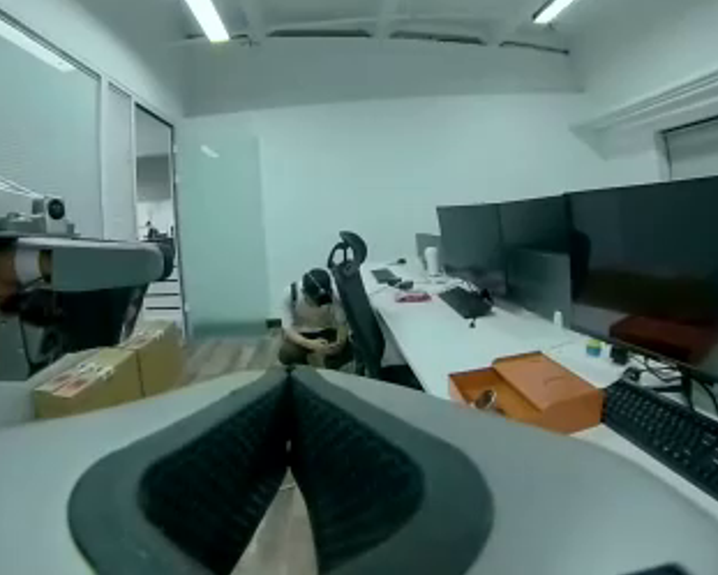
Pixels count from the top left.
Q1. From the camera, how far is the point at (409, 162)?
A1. 3.70 metres

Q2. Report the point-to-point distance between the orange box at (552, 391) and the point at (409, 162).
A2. 3.36 metres

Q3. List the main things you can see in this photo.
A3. Monitors, keyboards, desk, open box, office chair, person, cardboard boxes, glass door, ceiling lights, gripper

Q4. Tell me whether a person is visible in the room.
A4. Yes, a person is crouching or sitting low near the office chair.

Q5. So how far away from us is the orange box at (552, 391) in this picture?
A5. 0.73 metres

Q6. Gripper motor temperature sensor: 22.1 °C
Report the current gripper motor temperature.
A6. The gripper motor temperature is 22.1 °C.

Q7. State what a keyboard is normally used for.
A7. Typing text and commands into a computer

